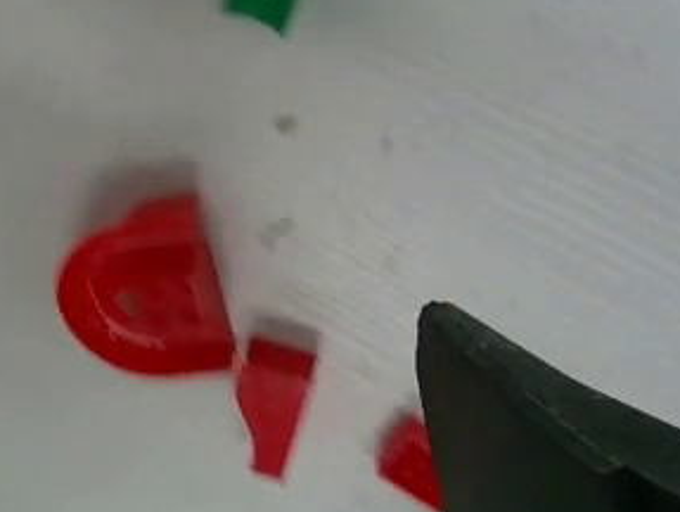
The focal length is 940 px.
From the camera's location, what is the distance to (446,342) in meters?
0.134

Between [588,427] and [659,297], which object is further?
[659,297]

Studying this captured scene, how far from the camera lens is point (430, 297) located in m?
0.240

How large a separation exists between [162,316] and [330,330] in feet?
0.144

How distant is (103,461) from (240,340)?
0.060m

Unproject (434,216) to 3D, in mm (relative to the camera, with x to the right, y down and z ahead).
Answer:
(22, -10, 232)

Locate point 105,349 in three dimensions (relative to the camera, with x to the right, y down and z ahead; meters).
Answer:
(-0.061, 0.024, 0.241)

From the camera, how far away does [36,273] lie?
0.810 ft

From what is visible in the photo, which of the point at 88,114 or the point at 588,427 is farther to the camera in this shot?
the point at 88,114

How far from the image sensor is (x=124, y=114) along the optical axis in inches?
8.94

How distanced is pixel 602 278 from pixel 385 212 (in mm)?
54

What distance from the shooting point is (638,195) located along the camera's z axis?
8.88 inches

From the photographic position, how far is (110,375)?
10.14 inches

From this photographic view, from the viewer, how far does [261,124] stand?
0.225 meters

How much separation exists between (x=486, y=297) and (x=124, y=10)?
113 mm

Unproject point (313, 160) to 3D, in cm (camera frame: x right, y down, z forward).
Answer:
(-0.7, -2.3, 22.8)

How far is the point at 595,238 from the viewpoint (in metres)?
0.230

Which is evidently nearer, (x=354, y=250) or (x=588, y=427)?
(x=588, y=427)

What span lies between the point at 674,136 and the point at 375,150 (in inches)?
2.60

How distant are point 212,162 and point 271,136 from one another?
0.017 meters

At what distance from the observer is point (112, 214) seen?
0.781 ft
